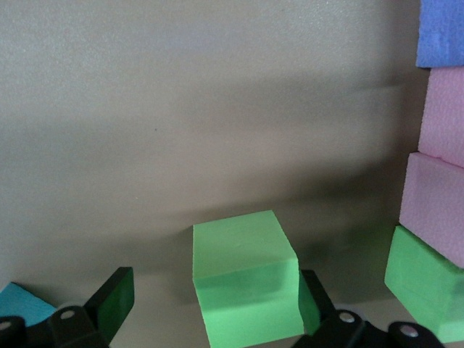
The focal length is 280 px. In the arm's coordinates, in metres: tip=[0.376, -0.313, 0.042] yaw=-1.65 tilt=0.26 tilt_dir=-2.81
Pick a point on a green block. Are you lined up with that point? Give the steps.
Green block: at (245, 261)
Where the gripper would land: (216, 283)
Gap right in the image ~ 0.017 m
Gap up in the image ~ 0.016 m
Image right, in the arm's axes = (cos(yaw), sin(yaw)) = (cos(-1.65), sin(-1.65)) = (-0.079, -0.997)
Image up, in the arm's axes = (-sin(yaw), cos(yaw)) = (0.997, -0.079)
Move = gap right * image right + gap up * image up = 0.017 * (-0.079, -0.997) + 0.016 * (0.997, -0.079) = (0.015, -0.018) m
New position = tip + move = (0.376, -0.313) + (0.015, -0.018) = (0.391, -0.331) m
Length of the move = sqrt(0.015**2 + (-0.018)**2) = 0.023 m
Lined up (within 0.02 m)? 0.023 >= 0.02, so no
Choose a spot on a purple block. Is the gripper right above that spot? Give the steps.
Purple block: at (432, 204)
Where the gripper would land: (216, 283)
Gap right in the image ~ 0.147 m
Gap up in the image ~ 0.031 m
Image right, in the arm's axes = (cos(yaw), sin(yaw)) = (cos(-1.65), sin(-1.65)) = (-0.079, -0.997)
Image up, in the arm's axes = (-sin(yaw), cos(yaw)) = (0.997, -0.079)
Move = gap right * image right + gap up * image up = 0.147 * (-0.079, -0.997) + 0.031 * (0.997, -0.079) = (0.019, -0.149) m
New position = tip + move = (0.376, -0.313) + (0.019, -0.149) = (0.395, -0.462) m
Length of the move = sqrt(0.019**2 + (-0.149)**2) = 0.150 m
Lined up (within 0.02 m)? 0.150 >= 0.02, so no
